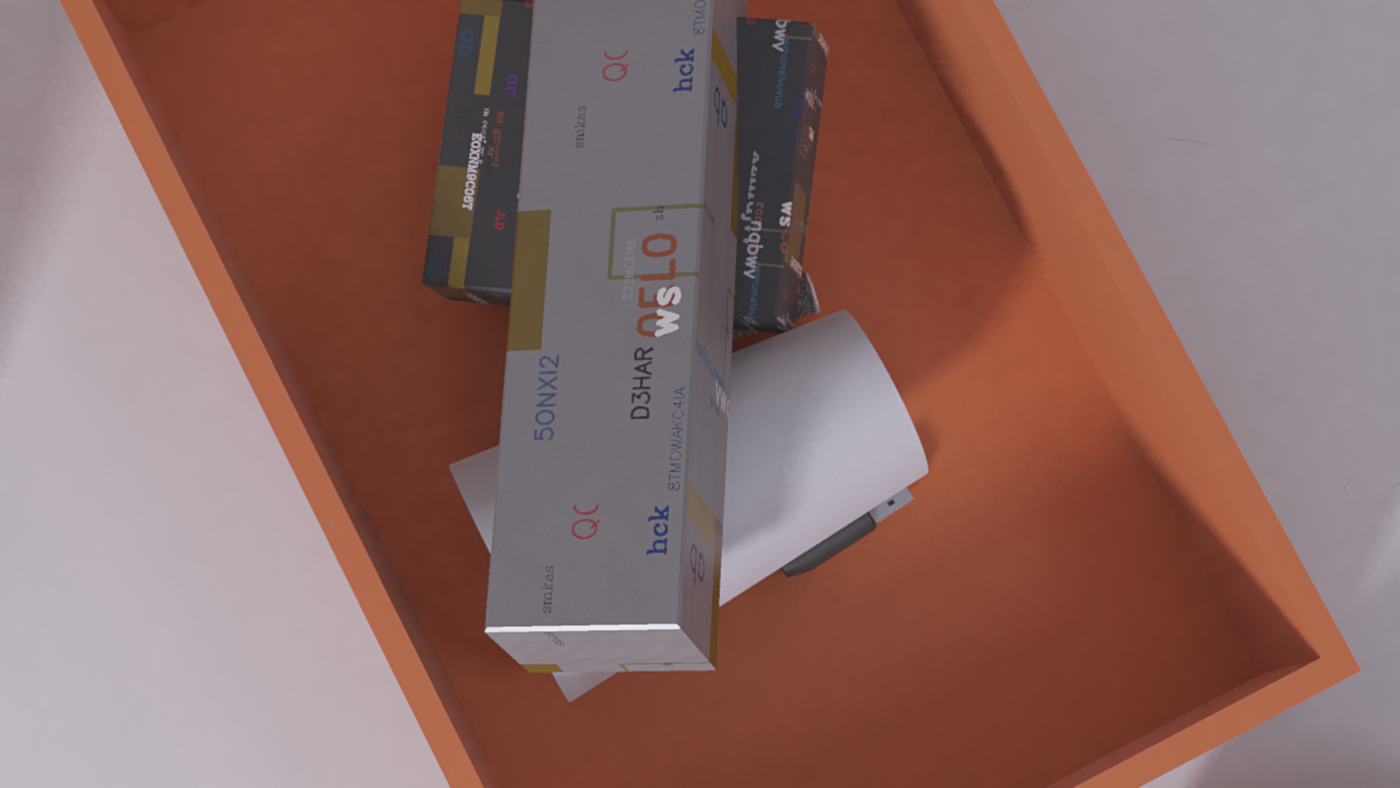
[request] please estimate depth for point (549, 705)
Answer in m. Just the number.
[reply] 0.723
[request] How much distance separates the camera from point (1234, 480) (m)? Just the number.
[reply] 0.659
[request] What depth does the camera see point (1086, 767) at (m)? Just the number.
[reply] 0.711
[request] Let me know the depth of point (702, 335). Answer in m. Just the number.
[reply] 0.650
[request] how far apart point (702, 335) and point (1086, 767)
Answer in m. Just the number.
[reply] 0.158
[request] Tell me how far into the scene point (566, 527) sits, measured from the camera. Answer in m. Just the number.
[reply] 0.634
[request] Distance from point (1029, 648) to point (549, 705) (m)? Just the number.
[reply] 0.125
